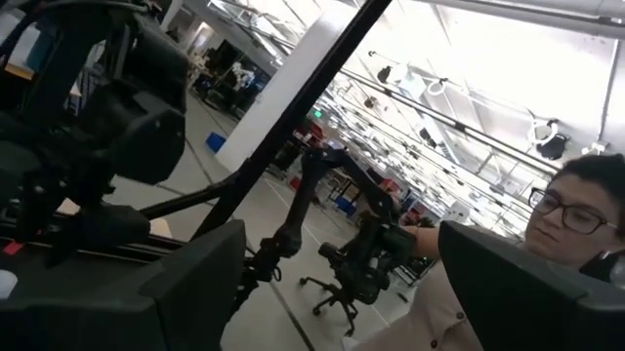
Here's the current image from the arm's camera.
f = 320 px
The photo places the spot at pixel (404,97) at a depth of 4.87 metres.
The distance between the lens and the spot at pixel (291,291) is 2.76 metres.
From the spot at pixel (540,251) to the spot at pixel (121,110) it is 0.65 metres.
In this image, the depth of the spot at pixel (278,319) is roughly 2.27 metres.
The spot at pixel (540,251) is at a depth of 0.55 metres.
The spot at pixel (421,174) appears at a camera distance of 5.16 metres.
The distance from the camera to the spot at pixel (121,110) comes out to 0.28 metres.
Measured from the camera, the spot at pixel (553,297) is 0.06 metres away.
